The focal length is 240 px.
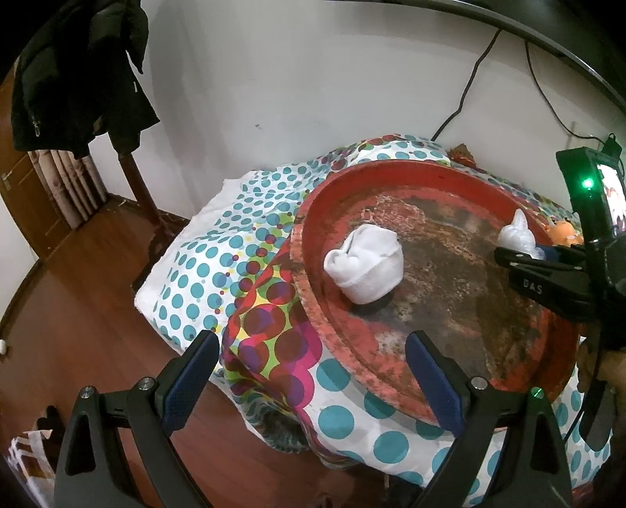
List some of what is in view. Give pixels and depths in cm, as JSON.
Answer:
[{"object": "bag", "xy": [517, 235], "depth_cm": 17.0}, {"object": "tray", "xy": [313, 313], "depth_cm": 14.7}]

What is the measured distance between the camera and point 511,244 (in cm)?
17.4

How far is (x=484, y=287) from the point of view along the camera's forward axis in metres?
0.196

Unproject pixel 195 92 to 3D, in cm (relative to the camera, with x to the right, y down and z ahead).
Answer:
(-36.3, -54.1, 54.0)

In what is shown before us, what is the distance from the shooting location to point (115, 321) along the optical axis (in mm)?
863

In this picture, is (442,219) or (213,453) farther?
(213,453)

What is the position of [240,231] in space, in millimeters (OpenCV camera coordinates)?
(-123, -58, 396)

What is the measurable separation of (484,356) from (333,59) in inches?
21.61

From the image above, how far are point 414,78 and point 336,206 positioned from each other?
1.097ft

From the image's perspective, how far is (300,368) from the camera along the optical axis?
16.1 cm

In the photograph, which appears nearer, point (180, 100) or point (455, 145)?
point (455, 145)

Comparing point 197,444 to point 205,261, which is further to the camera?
point 197,444

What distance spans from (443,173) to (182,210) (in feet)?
3.849

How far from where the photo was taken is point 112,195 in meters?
1.617

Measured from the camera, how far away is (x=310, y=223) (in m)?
0.220

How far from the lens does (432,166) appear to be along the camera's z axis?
289mm

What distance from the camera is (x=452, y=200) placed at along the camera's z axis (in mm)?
293

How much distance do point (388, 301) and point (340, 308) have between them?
0.041 metres
